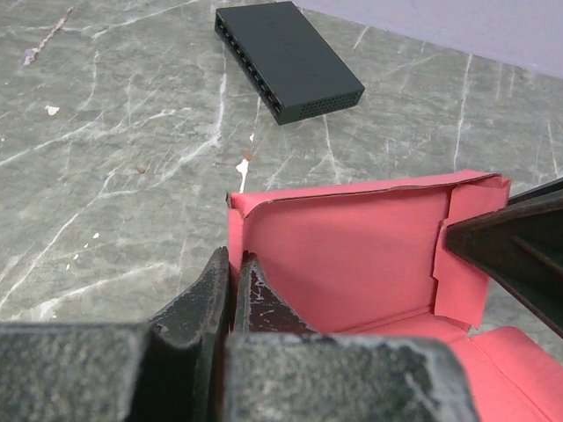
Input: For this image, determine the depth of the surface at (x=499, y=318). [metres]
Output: 0.324
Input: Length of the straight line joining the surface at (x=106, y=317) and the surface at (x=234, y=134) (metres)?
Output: 0.198
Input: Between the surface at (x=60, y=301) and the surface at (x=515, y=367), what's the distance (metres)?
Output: 0.264
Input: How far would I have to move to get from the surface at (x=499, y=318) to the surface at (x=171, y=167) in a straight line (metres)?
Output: 0.302
